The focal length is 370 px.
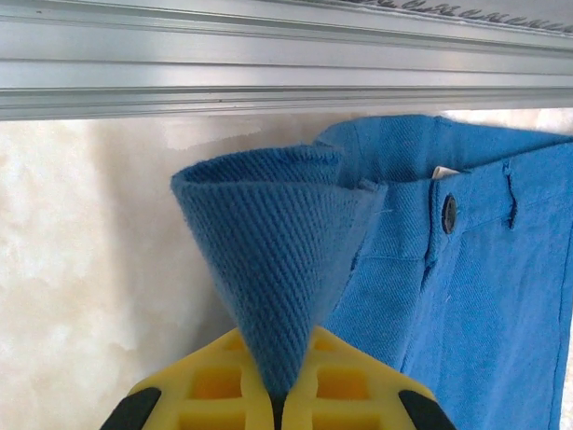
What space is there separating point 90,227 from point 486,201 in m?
0.227

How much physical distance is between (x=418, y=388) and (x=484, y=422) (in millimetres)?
266

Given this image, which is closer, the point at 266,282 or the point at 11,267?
the point at 266,282

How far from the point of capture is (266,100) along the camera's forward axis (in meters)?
0.157

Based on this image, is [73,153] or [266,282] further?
[73,153]

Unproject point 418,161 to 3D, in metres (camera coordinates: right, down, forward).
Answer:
(0.071, -0.029, 0.200)

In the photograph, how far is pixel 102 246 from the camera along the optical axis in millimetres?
130

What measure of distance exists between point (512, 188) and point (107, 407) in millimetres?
263

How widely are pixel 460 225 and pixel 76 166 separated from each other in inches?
8.01

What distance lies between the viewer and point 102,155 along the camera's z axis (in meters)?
0.126

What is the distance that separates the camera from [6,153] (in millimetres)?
111

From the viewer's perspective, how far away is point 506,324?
0.270m

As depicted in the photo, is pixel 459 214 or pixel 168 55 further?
pixel 459 214

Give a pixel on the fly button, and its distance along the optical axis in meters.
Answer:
[448, 213], 0.195 meters

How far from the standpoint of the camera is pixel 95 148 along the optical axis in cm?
12.4

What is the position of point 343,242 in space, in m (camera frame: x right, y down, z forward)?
(0.013, 0.007, 0.087)

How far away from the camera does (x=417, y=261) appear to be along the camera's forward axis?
180 millimetres

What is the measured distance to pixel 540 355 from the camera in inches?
12.57

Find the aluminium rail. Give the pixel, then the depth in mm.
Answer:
(266,63), 155 mm
